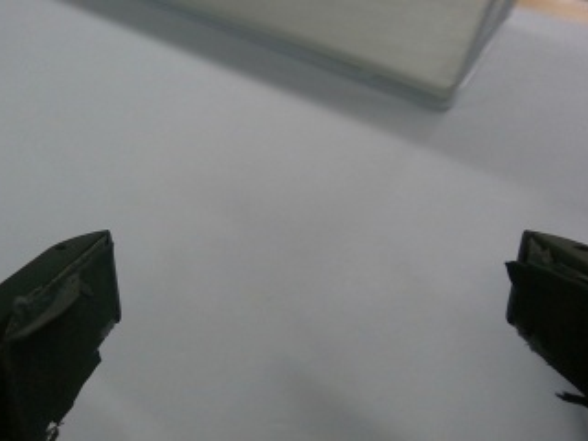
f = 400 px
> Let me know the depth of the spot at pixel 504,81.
11.2 inches
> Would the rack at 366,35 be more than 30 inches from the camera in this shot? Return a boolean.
false
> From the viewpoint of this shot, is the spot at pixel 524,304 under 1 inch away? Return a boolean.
false
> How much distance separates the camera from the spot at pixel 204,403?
5.5 inches
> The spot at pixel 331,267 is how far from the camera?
7.1 inches
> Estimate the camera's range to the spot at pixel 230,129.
9.3 inches
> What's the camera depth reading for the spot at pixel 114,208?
7.6 inches
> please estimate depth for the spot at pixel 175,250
7.1 inches
